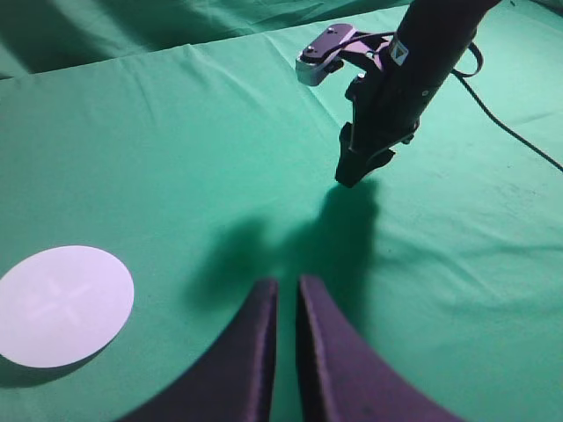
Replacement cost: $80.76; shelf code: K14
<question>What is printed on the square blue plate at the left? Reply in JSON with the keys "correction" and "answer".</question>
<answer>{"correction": "The plate-like object at the left is round and white, not square and blue.", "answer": "No print can be seen on it."}</answer>
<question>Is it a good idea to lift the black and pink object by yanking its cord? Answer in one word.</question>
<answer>No</answer>
<question>Camera distance of the flat white plate located at (62, 303)? No need to be exact. Say it as you would aloud.</question>
<answer>Fifteen inches.</answer>
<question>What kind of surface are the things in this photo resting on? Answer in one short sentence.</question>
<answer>They are on a smooth green surface.</answer>
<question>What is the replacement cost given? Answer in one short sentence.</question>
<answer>The replacement cost is $80.76.</answer>
<question>I want to know how far point (174, 377) is from the camera. No need to be exact. Say it as you would aloud.</question>
<answer>Fourteen inches.</answer>
<question>distance from point (152, 91) to the flat white plate located at (62, 303)? No need to be exact. Say it as you would aloud.</question>
<answer>Thirteen inches.</answer>
